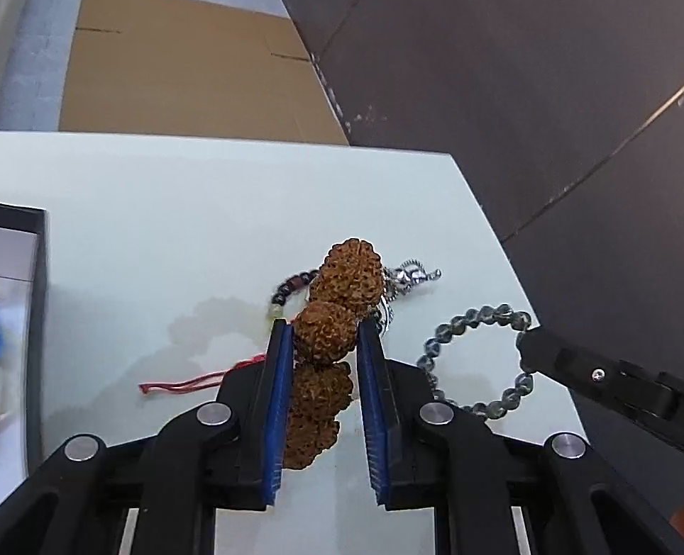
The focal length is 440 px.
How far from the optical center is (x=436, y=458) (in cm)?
7.7

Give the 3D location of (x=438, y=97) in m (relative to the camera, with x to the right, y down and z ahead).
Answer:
(0.205, -0.371, 0.842)

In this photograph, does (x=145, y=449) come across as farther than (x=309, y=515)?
No

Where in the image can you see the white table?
(150, 222)

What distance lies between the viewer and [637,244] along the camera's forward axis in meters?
0.561

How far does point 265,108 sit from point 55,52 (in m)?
0.534

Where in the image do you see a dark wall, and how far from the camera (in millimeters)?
(567, 14), 580 millimeters

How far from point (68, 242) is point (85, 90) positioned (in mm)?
775

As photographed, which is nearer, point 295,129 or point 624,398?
point 624,398

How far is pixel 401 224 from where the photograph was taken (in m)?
0.316

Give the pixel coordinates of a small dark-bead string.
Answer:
[287, 291]

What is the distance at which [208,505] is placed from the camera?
0.212 feet

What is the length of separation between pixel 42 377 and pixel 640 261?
2.351ft

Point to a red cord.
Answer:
[186,383]

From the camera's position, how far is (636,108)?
0.527m

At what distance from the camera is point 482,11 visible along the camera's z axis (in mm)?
717

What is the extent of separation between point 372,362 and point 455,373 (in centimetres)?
19.2

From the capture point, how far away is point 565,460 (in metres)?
0.068

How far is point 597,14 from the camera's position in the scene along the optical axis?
0.536 m

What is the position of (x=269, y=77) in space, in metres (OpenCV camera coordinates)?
(-0.188, -0.523, 1.053)

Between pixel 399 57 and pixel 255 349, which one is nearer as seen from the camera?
pixel 255 349
